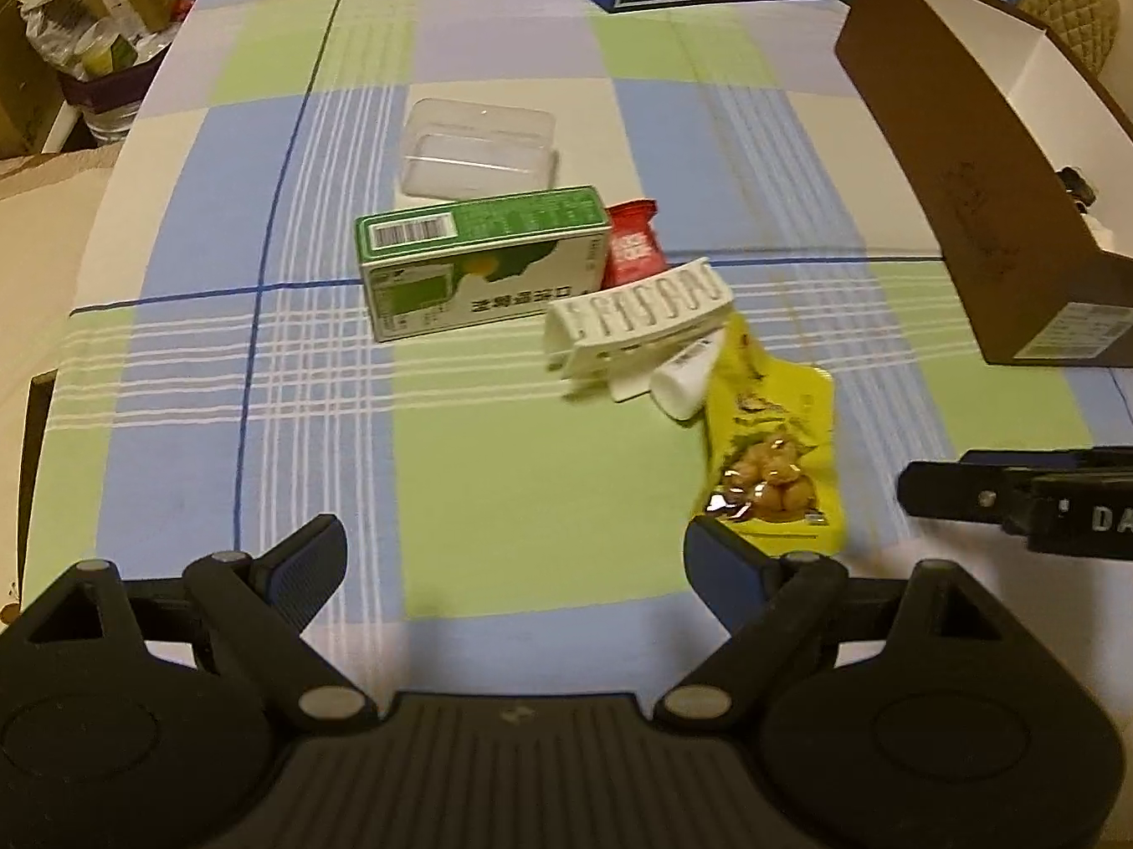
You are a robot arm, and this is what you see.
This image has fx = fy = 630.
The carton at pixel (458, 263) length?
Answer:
I make the carton at pixel (458, 263) about 112 millimeters.
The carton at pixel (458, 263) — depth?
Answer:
Maybe 271 millimeters.
